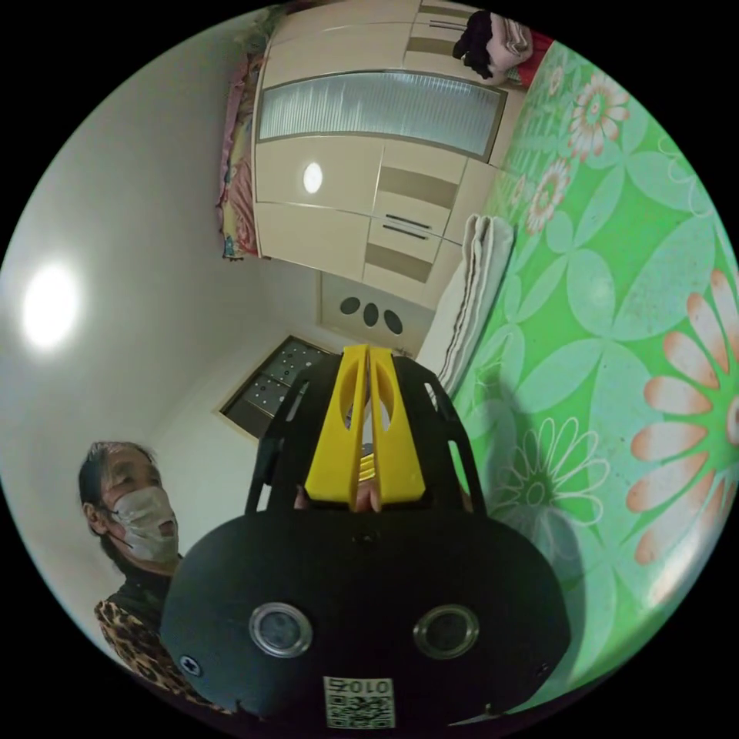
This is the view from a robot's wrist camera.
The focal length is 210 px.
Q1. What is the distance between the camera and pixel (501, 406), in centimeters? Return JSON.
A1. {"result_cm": 19.7}

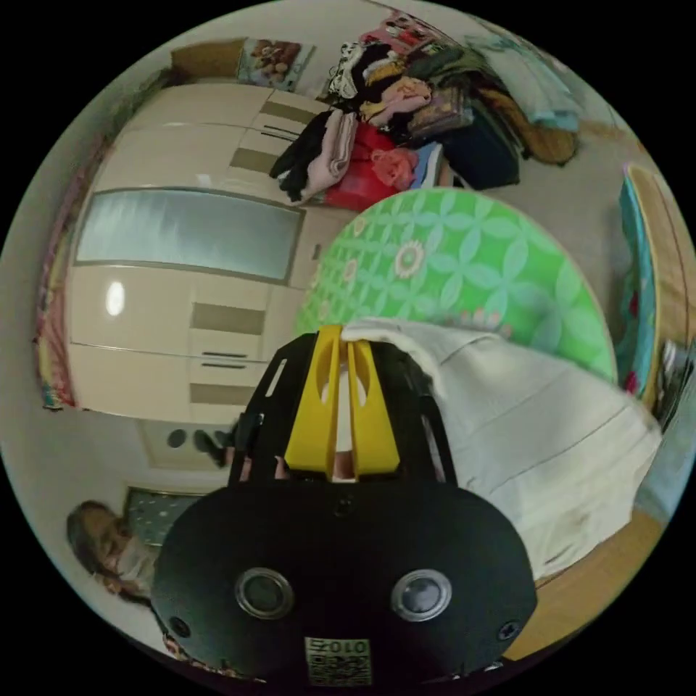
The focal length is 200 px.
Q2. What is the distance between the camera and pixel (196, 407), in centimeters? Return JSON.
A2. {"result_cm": 128.7}

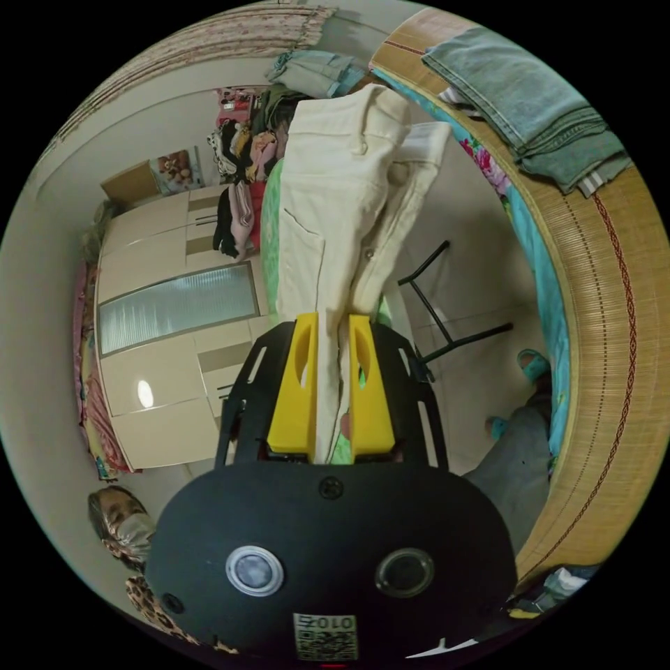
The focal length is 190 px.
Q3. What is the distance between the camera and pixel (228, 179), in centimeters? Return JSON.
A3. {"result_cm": 159.3}

